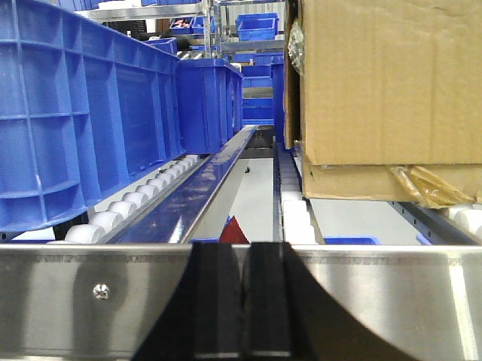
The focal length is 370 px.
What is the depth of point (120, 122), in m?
0.385
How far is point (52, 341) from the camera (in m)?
0.205
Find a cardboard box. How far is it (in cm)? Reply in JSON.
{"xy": [390, 84], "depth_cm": 32.2}
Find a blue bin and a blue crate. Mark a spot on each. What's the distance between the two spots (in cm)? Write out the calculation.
Blue bin: pixel (206, 120), depth ≈ 68.2 cm
Blue crate: pixel (89, 120), depth ≈ 32.7 cm
Gap in the image plane ≈ 8.4 cm
Depth gap = 68.2 − 32.7 = 35.5 cm
Straight-line distance = √(gap in the image plane² + depth gap²) = √(8.4² + 35.5²) = 36.5 cm
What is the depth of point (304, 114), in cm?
34.1
